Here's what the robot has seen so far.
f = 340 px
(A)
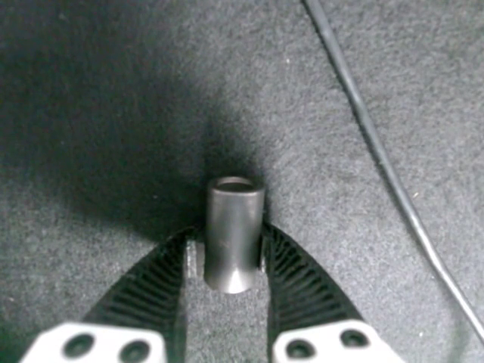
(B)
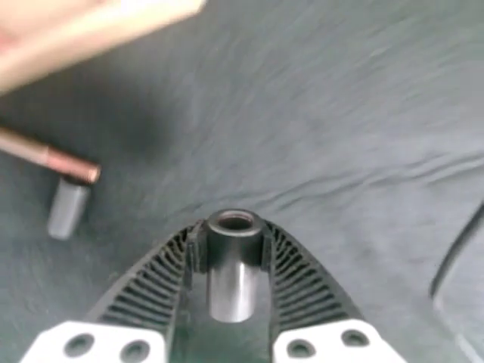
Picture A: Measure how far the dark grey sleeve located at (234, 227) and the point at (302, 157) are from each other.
Around 3.3 centimetres.
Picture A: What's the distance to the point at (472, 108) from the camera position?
Around 11.3 centimetres.
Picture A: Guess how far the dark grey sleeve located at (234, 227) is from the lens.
Around 10.8 centimetres.
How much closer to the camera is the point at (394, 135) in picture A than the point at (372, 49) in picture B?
7.5 centimetres.
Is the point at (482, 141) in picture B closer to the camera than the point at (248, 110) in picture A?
No.
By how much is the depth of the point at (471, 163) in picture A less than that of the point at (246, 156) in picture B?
10.0 centimetres.
